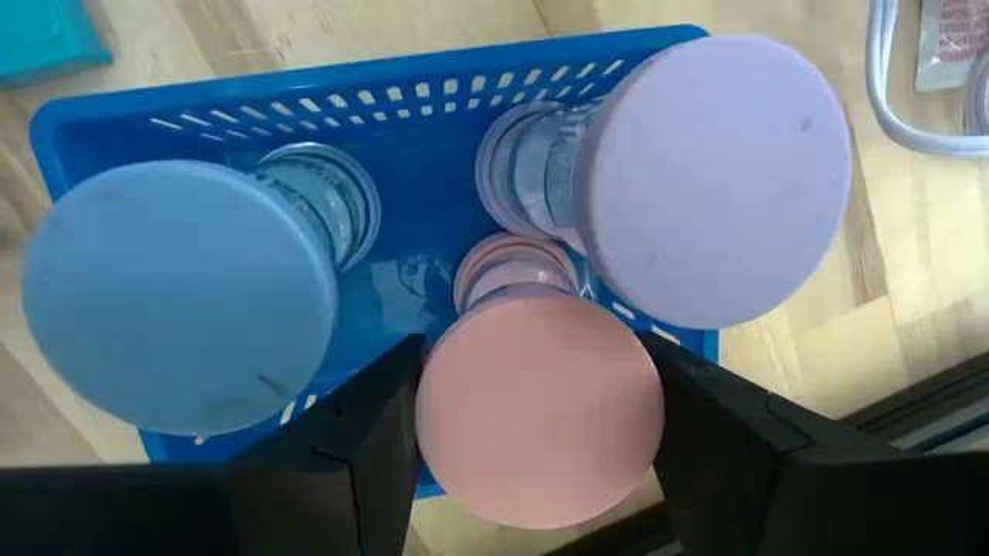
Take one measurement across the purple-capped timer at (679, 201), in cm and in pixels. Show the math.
Physical size ≈ 4.0 cm
Endpoints: (630, 73), (727, 325)
Size in the image = √((727 − 630)² + (325 − 73)²) = 270 px
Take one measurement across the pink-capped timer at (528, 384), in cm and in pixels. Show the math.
Physical size ≈ 4.3 cm
Endpoints: (428, 349), (661, 432)
Size in the image = √((661 − 428)² + (432 − 349)²) = 247 px
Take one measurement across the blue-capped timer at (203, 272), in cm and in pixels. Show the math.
Physical size ≈ 4.3 cm
Endpoints: (190, 161), (223, 431)
Size in the image = √((223 − 190)² + (431 − 161)²) = 272 px
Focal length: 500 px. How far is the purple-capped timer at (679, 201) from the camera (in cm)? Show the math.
Depth = focal length × physical size / size in the image = 500 × 4.0 / 270 = 7.4 cm
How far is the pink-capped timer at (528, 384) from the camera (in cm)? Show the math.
Depth = focal length × physical size / size in the image = 500 × 4.3 / 247 = 8.7 cm
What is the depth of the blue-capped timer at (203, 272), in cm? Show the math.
Depth = focal length × physical size / size in the image = 500 × 4.3 / 272 = 7.9 cm
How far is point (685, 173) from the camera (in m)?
0.068
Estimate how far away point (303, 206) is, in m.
0.096
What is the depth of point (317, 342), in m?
0.078
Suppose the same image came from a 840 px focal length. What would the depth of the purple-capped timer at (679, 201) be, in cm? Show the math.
Depth = focal length × physical size / size in the image = 840 × 4.0 / 270 = 12.4 cm
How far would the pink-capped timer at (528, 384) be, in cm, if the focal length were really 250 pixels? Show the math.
Depth = focal length × physical size / size in the image = 250 × 4.3 / 247 = 4.4 cm
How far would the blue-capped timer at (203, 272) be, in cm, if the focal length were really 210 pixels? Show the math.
Depth = focal length × physical size / size in the image = 210 × 4.3 / 272 = 3.3 cm
